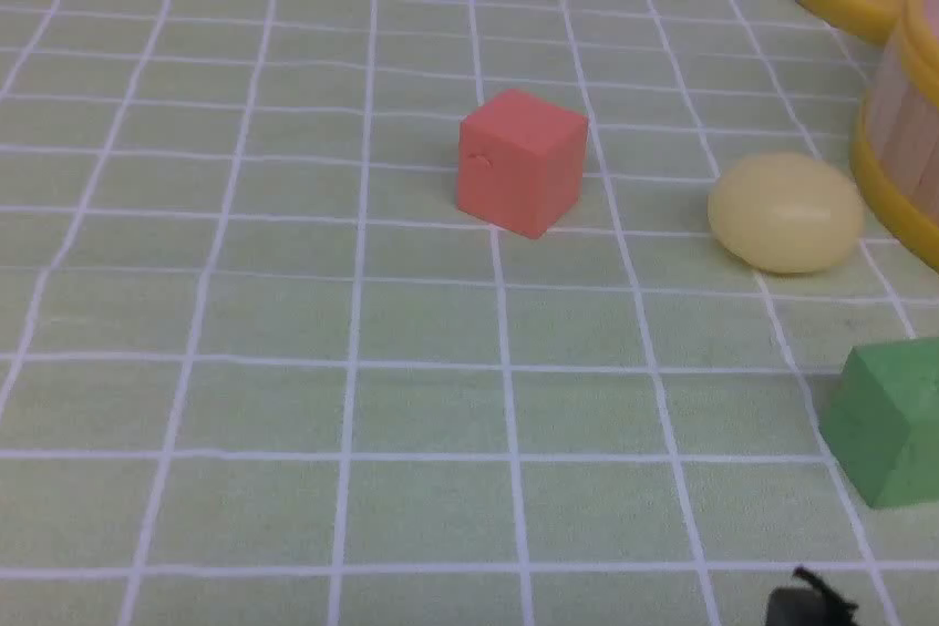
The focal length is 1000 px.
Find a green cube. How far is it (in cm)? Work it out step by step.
Pixel: (920, 413)
Endpoints: (908, 340), (931, 501)
Apparent size = √((931 - 908)² + (501 - 340)²) = 163 px
Real size ≈ 4.7 cm
Depth = focal length · real size / apparent size = 1000 · 4.7 / 163 = 28.8 cm
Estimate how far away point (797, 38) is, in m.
0.522
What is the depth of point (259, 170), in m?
0.380
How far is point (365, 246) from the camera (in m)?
0.353
